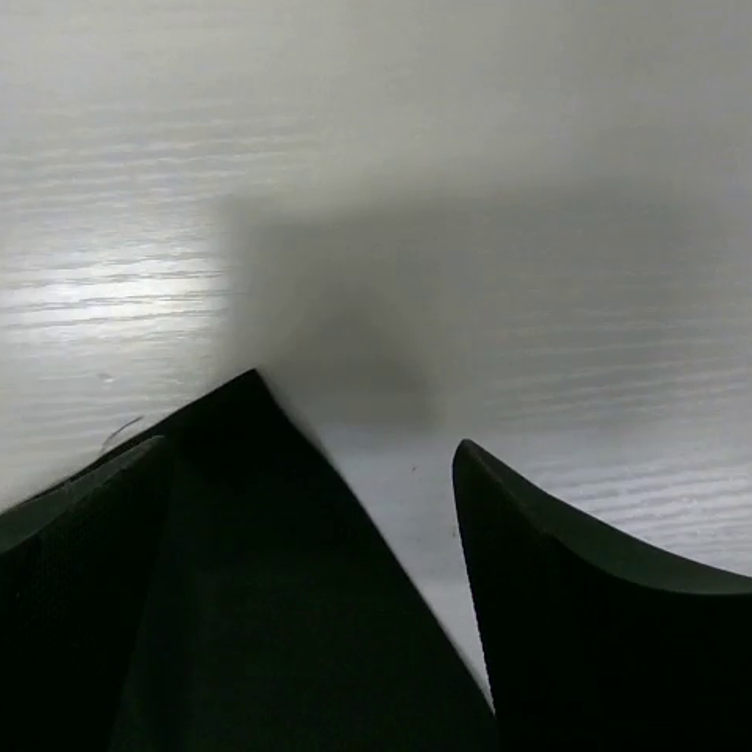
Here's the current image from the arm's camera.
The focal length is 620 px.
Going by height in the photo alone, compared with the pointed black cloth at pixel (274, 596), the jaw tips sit higher.
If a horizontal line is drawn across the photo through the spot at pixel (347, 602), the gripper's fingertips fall above it.
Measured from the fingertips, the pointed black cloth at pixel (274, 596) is 5.8 cm away.
